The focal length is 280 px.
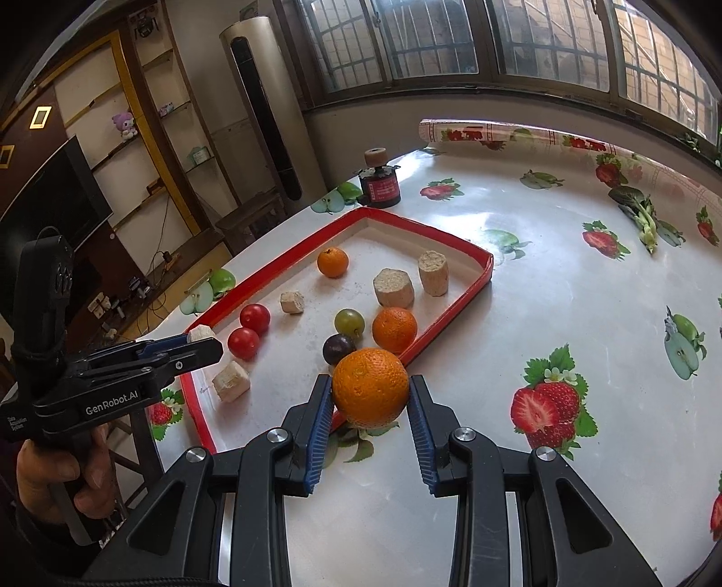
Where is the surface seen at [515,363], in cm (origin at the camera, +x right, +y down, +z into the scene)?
(11.6, 4.1, 19.5)

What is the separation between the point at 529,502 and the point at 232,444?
0.22 m

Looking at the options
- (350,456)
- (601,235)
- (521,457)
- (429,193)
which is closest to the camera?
(521,457)

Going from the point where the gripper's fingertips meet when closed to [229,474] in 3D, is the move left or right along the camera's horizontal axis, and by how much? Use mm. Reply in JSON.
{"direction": "left", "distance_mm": 40}

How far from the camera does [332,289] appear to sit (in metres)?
0.30

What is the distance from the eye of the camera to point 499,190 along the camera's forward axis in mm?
383

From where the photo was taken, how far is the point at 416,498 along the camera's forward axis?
14.8 cm

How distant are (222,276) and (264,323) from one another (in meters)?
0.15

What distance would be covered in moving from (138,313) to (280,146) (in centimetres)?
142.1

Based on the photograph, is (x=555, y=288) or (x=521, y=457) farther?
(x=555, y=288)

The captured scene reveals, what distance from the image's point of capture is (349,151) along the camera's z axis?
174.1 cm

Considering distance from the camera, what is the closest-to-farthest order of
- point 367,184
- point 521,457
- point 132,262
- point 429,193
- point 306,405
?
point 521,457 → point 306,405 → point 367,184 → point 429,193 → point 132,262

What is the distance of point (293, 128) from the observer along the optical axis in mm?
1559

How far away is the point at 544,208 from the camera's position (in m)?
0.33

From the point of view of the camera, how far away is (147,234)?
147.9 centimetres

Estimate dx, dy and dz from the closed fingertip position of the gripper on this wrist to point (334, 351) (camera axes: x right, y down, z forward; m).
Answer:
(-0.027, -0.005, 0.087)

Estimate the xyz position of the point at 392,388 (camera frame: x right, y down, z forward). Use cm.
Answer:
(0.9, 2.9, 10.3)

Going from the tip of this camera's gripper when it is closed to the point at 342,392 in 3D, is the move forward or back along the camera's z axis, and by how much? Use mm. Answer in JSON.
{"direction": "back", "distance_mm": 25}

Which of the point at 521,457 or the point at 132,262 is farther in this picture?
the point at 132,262

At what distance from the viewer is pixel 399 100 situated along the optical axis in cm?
122.3

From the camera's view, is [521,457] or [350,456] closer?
[521,457]

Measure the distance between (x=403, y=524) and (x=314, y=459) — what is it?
4.59 inches

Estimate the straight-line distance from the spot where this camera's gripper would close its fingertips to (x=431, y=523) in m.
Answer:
0.10

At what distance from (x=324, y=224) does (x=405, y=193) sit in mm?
146

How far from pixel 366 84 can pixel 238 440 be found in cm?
196.8

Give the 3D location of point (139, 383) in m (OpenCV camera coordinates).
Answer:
(-0.114, 0.036, 0.100)

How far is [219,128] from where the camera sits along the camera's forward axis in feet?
4.89
